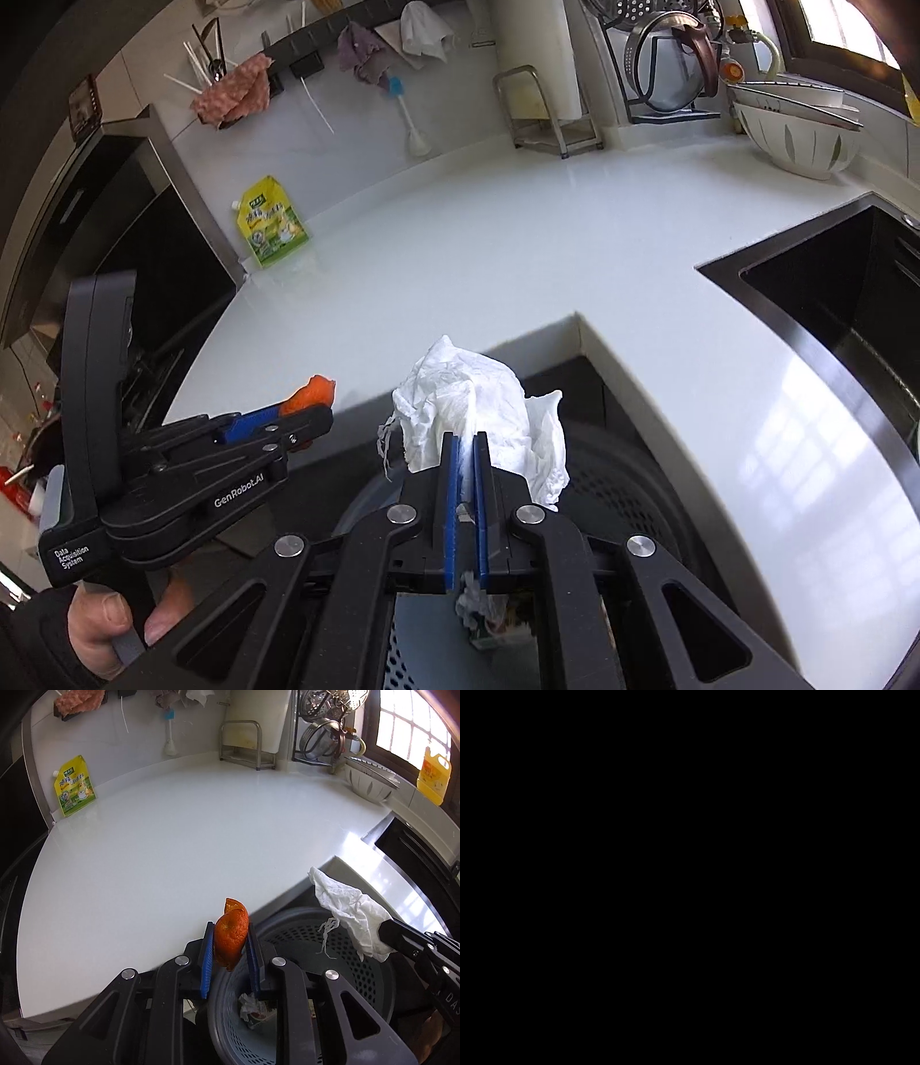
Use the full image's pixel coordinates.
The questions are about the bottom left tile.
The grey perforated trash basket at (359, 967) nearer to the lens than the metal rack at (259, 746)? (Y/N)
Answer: Y
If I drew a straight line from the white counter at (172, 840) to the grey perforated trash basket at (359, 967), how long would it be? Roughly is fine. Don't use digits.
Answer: Thirty-six centimetres
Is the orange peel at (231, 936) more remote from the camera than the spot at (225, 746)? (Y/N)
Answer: N
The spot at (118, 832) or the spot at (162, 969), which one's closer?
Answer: The spot at (162, 969)
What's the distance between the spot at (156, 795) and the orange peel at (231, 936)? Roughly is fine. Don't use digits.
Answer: Thirty-seven centimetres
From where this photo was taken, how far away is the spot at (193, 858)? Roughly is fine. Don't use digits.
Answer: Twenty centimetres
